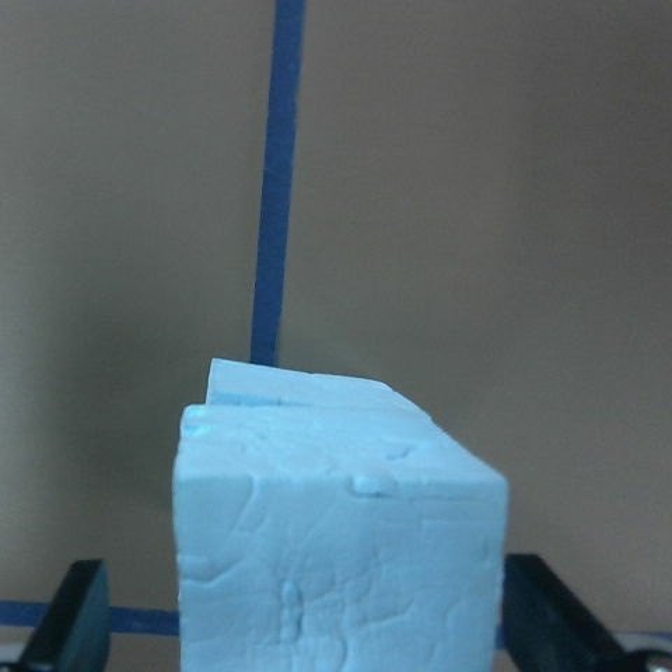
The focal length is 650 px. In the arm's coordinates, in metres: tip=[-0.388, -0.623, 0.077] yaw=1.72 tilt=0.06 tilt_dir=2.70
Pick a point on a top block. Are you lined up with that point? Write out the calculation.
Top block: pixel (336, 546)
Where the gripper would land: (300, 571)
Gap right in the picture ~ 0.003 m
Gap up in the picture ~ 0.022 m
Picture right, in the arm's axes = (cos(yaw), sin(yaw)) = (cos(1.72), sin(1.72)) = (-0.149, 0.989)
Picture up, in the arm's axes = (-sin(yaw), cos(yaw)) = (-0.989, -0.149)
Move = gap right * picture right + gap up * picture up = 0.003 * (-0.149, 0.989) + 0.022 * (-0.989, -0.149) = (-0.022, 0.000) m
New position = tip + move = (-0.388, -0.623) + (-0.022, 0.000) = (-0.410, -0.623) m
Distance to move = sqrt((-0.022)**2 + 0.000**2) = 0.022 m
Lined up (within 0.02 m)? 0.022 >= 0.02, so no
